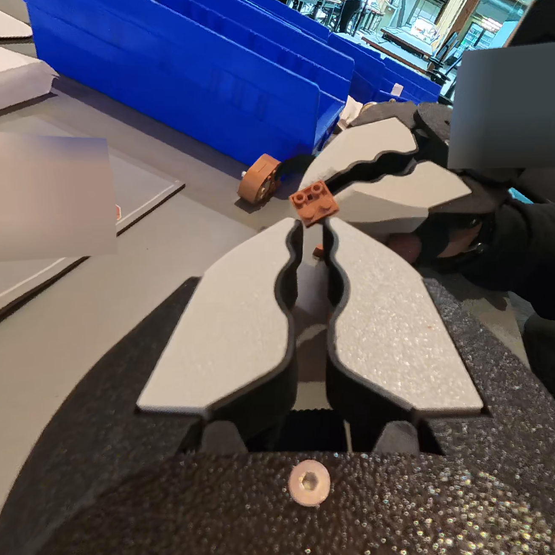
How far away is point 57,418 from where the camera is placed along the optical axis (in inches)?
2.67

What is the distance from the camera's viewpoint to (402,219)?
0.15 meters

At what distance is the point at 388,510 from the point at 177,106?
14.01 inches

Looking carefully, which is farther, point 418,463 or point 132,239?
point 132,239

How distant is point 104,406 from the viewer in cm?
6.9

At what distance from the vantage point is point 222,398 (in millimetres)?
68

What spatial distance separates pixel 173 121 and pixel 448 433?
35.8 centimetres

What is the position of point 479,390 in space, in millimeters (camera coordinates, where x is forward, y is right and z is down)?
(64, 39, 21)

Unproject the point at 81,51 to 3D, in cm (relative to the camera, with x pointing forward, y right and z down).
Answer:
(31.9, -17.8, -21.0)

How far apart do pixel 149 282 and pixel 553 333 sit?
19.45 inches

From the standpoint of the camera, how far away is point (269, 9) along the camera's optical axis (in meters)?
0.72

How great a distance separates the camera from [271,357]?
0.243 ft

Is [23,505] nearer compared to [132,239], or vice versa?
[23,505]

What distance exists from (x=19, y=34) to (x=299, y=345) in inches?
17.08

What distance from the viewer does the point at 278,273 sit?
0.316 ft

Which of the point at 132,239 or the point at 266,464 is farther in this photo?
the point at 132,239

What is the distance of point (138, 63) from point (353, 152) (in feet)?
0.84

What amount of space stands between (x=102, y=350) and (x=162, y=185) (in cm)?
14.4

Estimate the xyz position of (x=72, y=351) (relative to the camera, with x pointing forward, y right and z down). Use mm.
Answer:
(173, -93, 32)

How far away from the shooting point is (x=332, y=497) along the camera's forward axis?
0.05 meters

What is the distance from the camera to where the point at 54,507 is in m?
0.06
